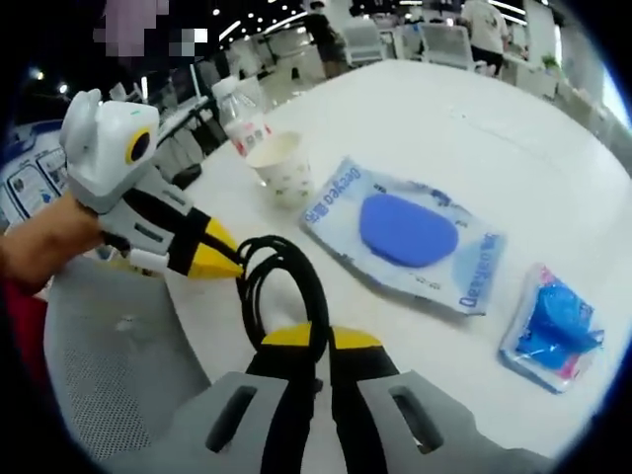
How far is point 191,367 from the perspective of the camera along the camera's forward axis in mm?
173

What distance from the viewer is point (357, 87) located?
52.2cm

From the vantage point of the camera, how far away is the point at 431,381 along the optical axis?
0.120 meters

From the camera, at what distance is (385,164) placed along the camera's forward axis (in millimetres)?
277

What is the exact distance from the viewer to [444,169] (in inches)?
9.54

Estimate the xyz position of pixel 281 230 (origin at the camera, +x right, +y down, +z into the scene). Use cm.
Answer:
(-4.7, -0.3, 25.6)

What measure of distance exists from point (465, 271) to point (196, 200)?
1.491 ft

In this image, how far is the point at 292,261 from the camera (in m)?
0.160

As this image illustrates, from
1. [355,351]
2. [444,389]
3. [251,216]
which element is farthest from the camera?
[251,216]

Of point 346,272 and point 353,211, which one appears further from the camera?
point 353,211

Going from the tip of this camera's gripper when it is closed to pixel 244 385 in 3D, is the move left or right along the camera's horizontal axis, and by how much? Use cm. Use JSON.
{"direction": "left", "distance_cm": 3.6}

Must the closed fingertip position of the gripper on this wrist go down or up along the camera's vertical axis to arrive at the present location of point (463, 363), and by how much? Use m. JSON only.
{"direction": "down", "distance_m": 0.054}

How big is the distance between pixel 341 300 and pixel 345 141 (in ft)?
0.882

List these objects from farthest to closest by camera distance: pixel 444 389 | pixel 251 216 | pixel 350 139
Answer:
pixel 350 139 → pixel 251 216 → pixel 444 389

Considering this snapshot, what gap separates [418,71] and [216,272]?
885 millimetres

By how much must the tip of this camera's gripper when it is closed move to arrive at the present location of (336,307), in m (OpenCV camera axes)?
(0.003, 0.013, 0.056)

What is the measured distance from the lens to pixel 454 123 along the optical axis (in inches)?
11.86

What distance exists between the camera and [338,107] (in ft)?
1.460

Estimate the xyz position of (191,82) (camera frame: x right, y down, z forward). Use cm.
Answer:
(-38.9, -45.4, 41.8)

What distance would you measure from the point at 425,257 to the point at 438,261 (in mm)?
15

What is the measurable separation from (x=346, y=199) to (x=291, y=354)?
19.3 cm

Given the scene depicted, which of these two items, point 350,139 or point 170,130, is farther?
point 170,130

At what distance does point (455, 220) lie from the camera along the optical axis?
185 mm

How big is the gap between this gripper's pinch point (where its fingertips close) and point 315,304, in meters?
0.018

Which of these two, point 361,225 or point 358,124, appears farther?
point 358,124

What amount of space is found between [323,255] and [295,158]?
0.107 metres

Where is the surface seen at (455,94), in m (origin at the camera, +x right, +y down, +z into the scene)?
(0.365, -0.375, 0.384)
